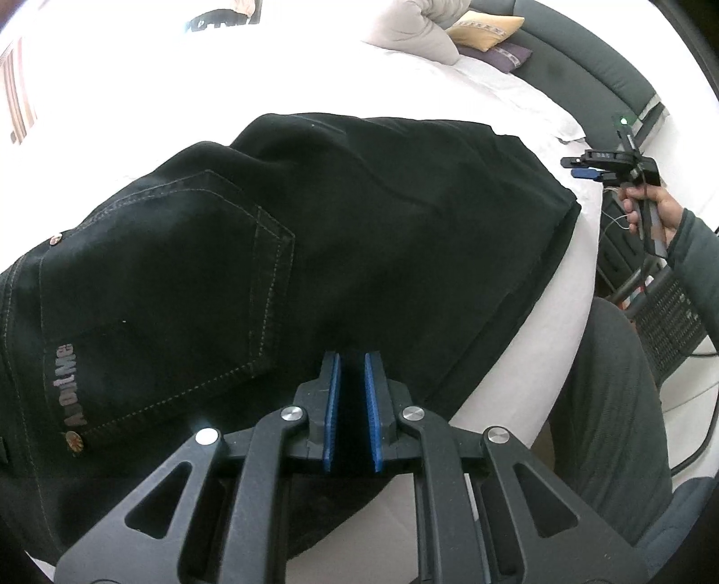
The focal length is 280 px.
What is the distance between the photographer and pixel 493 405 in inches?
6.30

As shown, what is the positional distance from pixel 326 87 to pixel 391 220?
0.36m

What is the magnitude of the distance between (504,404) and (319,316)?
0.14 m

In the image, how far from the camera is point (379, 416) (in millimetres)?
76

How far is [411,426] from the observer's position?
2.75 inches

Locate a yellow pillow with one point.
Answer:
[487,24]

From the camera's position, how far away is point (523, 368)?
0.18 metres

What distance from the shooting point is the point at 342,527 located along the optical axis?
10.6cm

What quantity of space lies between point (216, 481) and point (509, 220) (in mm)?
270

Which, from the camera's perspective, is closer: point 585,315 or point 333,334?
point 333,334

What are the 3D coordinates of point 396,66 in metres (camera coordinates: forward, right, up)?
(0.591, 0.118, 0.640)

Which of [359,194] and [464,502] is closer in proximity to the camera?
[464,502]

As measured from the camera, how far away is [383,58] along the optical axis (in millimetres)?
622

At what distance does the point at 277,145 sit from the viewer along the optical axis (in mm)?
161

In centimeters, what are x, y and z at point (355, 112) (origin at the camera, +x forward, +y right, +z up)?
(32.8, 0.2, 24.8)

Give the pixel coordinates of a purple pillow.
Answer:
[499,56]

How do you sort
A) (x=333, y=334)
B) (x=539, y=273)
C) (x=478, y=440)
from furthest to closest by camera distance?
(x=539, y=273) → (x=333, y=334) → (x=478, y=440)

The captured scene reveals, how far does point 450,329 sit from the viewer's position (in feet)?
0.55
